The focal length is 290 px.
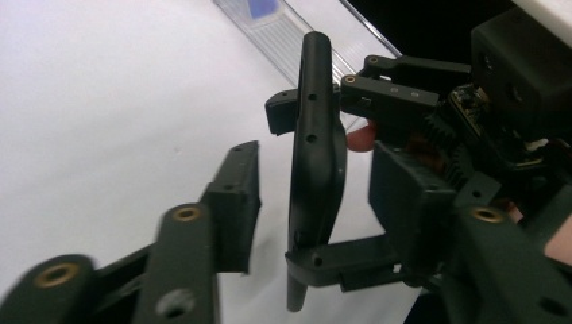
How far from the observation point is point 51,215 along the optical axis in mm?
200

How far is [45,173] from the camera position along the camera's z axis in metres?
0.211

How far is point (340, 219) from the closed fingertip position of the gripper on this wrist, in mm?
192

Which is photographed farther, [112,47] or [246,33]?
[246,33]

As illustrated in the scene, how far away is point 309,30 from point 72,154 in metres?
0.342

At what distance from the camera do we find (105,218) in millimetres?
213

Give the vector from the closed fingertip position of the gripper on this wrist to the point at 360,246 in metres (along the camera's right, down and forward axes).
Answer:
(0.018, 0.023, -0.006)

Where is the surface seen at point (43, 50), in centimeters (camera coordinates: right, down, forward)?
(-21.3, -9.8, 25.6)

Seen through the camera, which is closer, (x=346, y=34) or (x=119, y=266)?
(x=119, y=266)

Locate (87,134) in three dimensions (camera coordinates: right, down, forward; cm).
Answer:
(-16.2, -2.3, 23.6)

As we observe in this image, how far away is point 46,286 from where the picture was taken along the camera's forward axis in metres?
0.054

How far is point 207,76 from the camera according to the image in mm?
314

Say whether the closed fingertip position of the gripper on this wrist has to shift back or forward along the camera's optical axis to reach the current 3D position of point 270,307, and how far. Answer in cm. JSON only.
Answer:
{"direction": "forward", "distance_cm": 11.4}

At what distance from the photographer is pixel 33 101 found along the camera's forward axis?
0.760ft

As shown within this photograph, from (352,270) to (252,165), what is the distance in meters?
0.052

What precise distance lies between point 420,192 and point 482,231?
16 mm

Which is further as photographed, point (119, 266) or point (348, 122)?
point (348, 122)

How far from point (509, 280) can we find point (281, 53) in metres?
0.369

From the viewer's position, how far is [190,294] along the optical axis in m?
0.050

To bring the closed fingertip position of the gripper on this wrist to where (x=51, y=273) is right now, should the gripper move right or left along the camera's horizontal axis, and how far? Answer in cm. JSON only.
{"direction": "left", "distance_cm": 5.5}

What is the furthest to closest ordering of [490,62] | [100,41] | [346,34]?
1. [346,34]
2. [100,41]
3. [490,62]

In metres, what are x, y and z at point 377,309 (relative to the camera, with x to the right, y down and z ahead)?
(0.082, 0.133, 0.263)

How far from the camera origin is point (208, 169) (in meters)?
0.263

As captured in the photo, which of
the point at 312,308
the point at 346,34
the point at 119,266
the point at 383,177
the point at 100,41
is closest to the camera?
the point at 119,266

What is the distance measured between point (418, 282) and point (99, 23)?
13.95 inches

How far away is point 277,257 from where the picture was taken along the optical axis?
249 millimetres

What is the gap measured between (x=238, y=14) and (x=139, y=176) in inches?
10.15
